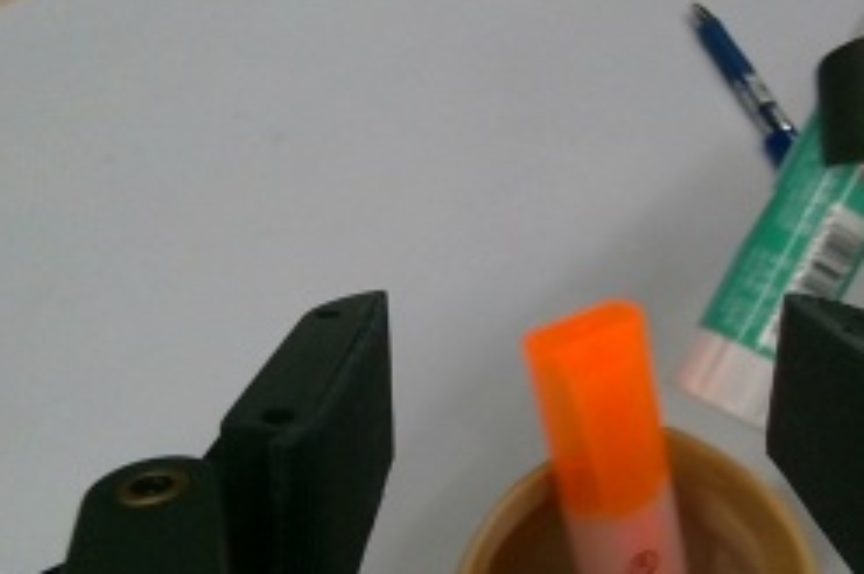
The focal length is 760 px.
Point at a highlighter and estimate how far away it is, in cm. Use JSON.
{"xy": [585, 351], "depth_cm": 14.2}
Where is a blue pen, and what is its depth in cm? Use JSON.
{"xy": [774, 127], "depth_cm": 33.0}
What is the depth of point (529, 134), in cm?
32.3
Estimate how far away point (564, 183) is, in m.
0.310
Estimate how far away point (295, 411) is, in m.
0.078
